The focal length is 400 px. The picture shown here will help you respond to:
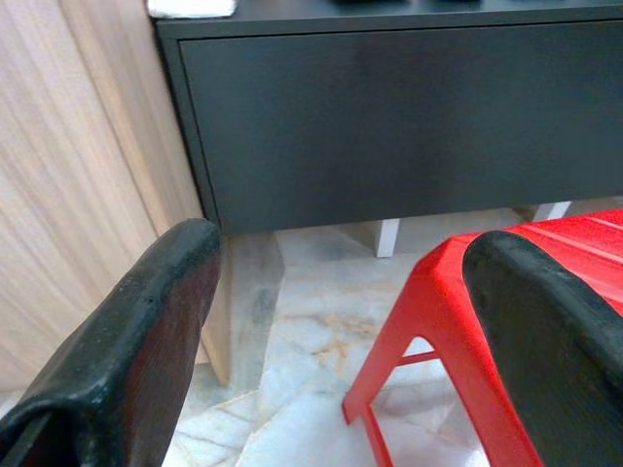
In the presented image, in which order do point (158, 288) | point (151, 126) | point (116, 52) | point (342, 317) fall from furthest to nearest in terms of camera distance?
point (342, 317), point (151, 126), point (116, 52), point (158, 288)

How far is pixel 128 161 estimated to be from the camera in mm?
360

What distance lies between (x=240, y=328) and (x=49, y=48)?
602mm

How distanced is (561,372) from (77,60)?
1.139 feet

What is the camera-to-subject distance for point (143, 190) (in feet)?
1.266

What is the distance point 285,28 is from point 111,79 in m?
0.222

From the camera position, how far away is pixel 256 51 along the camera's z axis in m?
0.468

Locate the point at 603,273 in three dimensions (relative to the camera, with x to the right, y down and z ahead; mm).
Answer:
(252, 35, 339)

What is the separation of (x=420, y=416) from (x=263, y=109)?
1.832ft

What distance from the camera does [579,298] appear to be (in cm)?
6.8

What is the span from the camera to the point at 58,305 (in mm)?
483

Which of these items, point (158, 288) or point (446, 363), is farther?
point (446, 363)

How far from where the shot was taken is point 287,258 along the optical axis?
36.15 inches

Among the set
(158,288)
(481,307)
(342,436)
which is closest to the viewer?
(158,288)

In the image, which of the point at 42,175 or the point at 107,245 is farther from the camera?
the point at 107,245

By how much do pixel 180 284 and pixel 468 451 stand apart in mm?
714

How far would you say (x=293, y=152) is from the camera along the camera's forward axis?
0.576m

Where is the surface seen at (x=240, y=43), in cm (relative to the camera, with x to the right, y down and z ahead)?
(-8.3, -22.2, 45.9)

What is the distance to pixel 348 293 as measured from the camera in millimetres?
851

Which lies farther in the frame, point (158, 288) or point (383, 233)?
point (383, 233)

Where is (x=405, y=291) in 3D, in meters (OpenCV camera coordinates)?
(0.095, 0.060, 0.404)

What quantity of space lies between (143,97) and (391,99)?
0.319 meters

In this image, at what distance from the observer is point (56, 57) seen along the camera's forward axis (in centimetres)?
28.8
